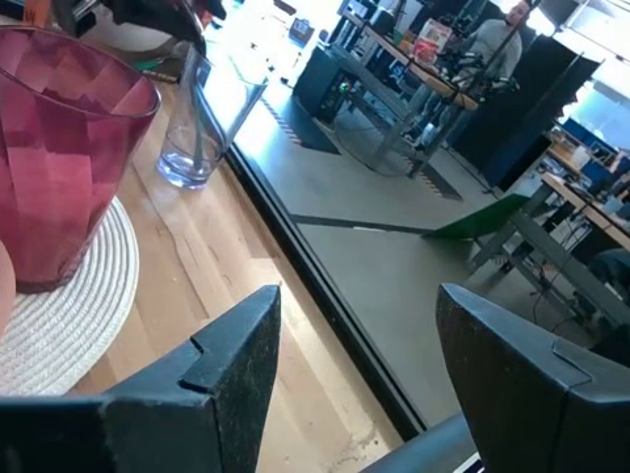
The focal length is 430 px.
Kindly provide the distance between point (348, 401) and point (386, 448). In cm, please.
~4.9 cm
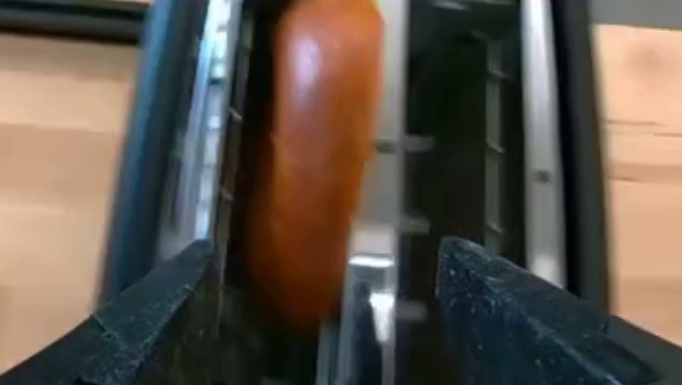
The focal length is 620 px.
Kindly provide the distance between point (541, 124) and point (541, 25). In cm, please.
~3.0 cm
